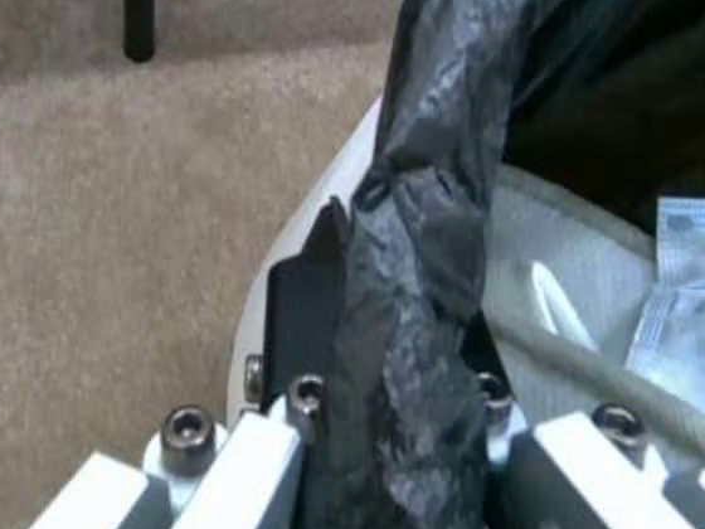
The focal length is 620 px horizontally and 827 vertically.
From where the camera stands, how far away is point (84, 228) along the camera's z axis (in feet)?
1.438

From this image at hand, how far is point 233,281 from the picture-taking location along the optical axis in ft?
1.514

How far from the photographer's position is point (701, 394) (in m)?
0.196

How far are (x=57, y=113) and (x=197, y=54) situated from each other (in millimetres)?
123

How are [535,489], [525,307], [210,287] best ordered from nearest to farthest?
1. [535,489]
2. [525,307]
3. [210,287]

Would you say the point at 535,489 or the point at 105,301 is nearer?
the point at 535,489

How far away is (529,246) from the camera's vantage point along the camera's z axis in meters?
0.219

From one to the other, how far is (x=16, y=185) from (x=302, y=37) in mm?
265

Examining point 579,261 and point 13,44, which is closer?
point 579,261

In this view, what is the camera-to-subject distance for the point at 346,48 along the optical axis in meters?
0.572

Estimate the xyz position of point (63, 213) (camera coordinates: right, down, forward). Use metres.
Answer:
(-0.214, -0.029, 0.436)

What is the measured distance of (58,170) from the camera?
0.446m

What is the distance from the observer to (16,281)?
0.410 meters

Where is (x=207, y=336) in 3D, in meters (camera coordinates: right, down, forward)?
(-0.106, 0.039, 0.441)

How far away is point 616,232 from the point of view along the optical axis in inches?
8.66

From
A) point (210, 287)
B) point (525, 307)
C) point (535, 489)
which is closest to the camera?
point (535, 489)

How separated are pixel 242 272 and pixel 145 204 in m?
0.084

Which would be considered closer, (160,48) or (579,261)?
(579,261)

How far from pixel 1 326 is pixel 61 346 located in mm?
40

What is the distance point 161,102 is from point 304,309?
41.8 centimetres

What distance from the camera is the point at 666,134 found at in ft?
0.719

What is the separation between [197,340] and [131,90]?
0.172m

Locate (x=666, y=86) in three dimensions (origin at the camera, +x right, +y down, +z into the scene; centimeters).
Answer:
(10.2, -4.4, 20.9)
